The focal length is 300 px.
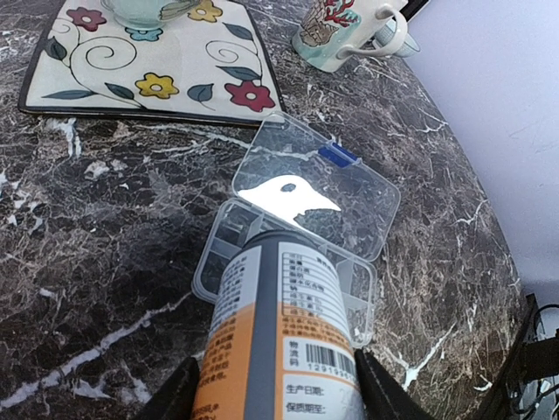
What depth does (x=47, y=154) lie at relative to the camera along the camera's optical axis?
0.15m

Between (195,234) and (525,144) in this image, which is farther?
(525,144)

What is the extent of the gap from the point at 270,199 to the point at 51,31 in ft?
0.76

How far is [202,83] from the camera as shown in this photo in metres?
0.23

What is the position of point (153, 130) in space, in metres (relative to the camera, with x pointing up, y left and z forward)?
(0.058, 0.086, 0.200)

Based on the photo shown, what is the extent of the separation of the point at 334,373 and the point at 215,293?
11.6 centimetres

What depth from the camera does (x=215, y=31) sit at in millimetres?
270

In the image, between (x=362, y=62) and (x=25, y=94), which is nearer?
(x=25, y=94)

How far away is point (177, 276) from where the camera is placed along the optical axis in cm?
16.7

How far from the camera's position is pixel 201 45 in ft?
0.82

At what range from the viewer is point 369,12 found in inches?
10.42

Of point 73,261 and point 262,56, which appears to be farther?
point 262,56

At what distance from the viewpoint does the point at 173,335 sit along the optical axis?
151 mm

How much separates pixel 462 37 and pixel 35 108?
0.77 meters

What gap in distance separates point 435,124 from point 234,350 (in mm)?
544

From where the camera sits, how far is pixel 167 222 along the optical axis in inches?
6.99

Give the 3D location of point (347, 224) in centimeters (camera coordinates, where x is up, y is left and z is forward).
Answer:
(-1.1, -6.4, 24.9)
